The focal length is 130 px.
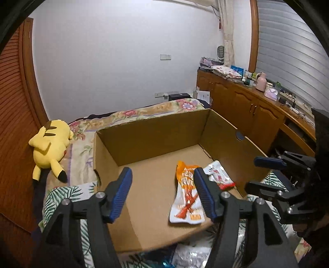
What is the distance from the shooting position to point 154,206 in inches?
9.61

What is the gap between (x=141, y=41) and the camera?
4.342 feet

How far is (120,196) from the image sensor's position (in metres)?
0.080

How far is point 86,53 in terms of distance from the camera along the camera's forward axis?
1136mm

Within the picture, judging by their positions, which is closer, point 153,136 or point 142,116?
point 153,136

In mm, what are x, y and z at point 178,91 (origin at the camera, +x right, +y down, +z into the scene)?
(259, -777, 2055)

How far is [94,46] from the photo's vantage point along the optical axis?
112.7 centimetres

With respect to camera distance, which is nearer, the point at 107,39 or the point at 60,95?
the point at 107,39

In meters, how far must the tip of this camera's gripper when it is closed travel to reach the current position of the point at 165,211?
0.161

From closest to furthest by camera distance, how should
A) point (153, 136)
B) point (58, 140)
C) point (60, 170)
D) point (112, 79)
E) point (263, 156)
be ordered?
point (263, 156)
point (153, 136)
point (60, 170)
point (58, 140)
point (112, 79)

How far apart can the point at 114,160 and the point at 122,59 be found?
160.7 cm

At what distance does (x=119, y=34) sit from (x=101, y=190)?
5.845 ft

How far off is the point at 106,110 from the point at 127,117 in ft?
3.114

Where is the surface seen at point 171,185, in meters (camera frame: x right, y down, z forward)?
(0.021, 0.117, 0.287)

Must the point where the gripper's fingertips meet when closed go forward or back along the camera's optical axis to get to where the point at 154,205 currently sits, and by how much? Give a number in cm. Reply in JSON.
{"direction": "forward", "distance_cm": 11.6}

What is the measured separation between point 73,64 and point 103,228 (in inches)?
73.64

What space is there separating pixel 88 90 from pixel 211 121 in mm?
1745

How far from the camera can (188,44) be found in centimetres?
156.1

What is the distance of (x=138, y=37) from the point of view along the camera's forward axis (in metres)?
1.279

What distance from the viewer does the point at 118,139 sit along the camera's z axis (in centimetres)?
27.9

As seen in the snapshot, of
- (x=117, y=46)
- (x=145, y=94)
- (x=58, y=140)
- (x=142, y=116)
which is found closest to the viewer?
(x=58, y=140)

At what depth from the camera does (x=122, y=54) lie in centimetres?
135.4

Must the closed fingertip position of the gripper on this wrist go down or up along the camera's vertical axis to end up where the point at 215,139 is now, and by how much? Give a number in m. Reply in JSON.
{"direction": "up", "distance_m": 0.029}

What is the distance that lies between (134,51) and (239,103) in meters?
1.525

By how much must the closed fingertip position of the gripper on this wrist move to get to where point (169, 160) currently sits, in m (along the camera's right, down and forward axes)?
(0.018, 0.032, 0.218)

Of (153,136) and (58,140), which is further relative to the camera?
(58,140)

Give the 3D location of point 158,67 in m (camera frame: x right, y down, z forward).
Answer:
(-0.074, -1.023, 1.667)
